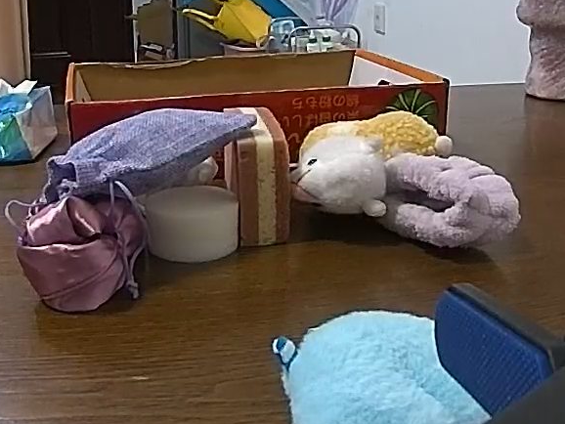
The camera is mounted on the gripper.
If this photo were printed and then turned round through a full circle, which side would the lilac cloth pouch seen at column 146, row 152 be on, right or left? left
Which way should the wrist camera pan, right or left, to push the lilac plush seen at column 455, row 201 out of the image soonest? left
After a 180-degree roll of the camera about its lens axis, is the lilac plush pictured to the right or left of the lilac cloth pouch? left
